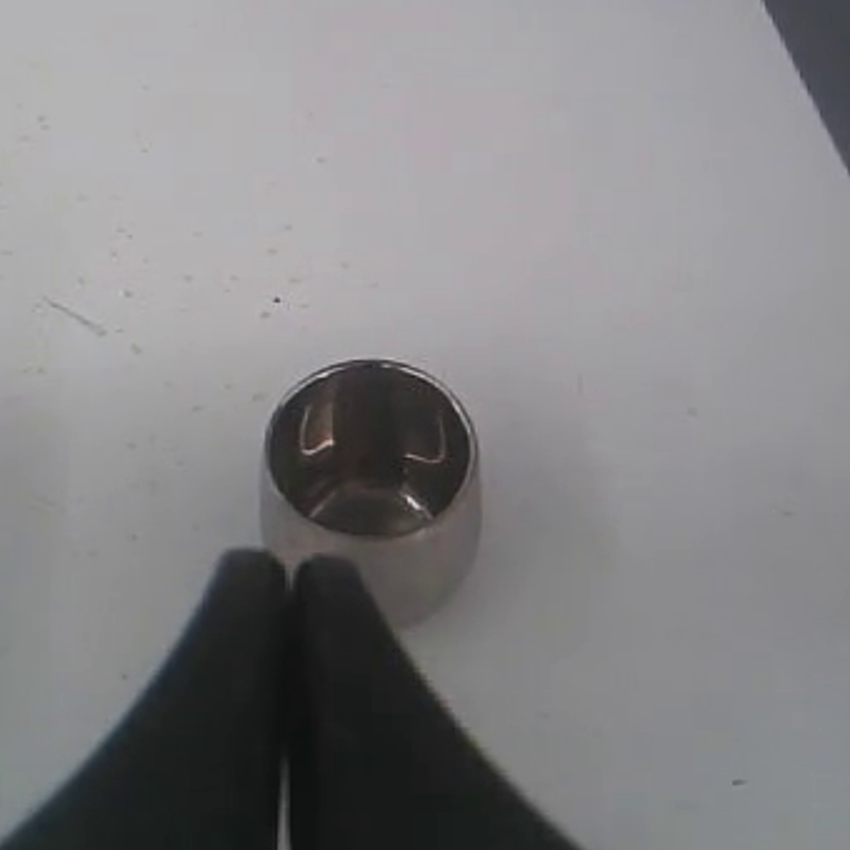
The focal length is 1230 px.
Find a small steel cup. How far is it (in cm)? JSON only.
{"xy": [373, 466], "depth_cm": 44.1}
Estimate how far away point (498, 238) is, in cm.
53.7
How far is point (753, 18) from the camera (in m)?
0.619
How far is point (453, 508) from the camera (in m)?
0.377
